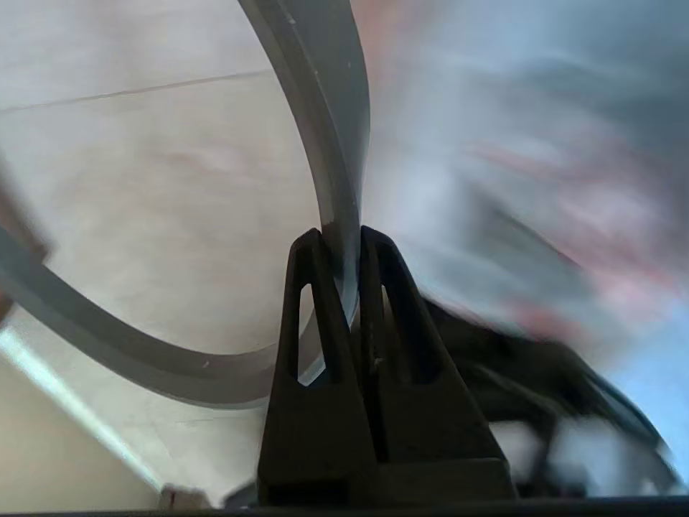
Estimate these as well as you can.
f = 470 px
| how much farther the spot at pixel (33, 368) is than the spot at pixel (263, 157) | 7.6 inches |
| the spot at pixel (14, 166) distance from lens | 20.3 inches |
| depth at the spot at pixel (212, 114) | 19.5 inches |
| the spot at pixel (247, 301) to the spot at pixel (256, 151) dist | 9.1 inches |
